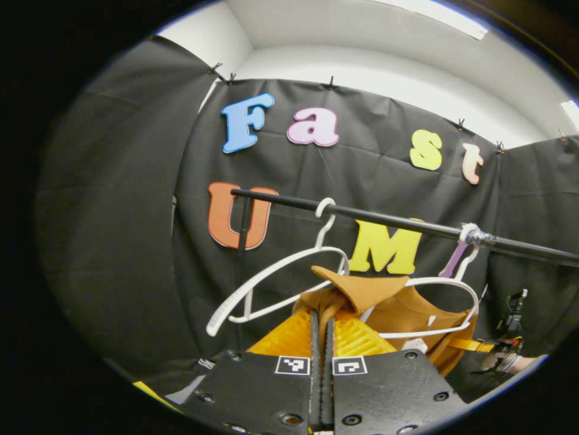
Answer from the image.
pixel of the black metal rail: (398, 224)
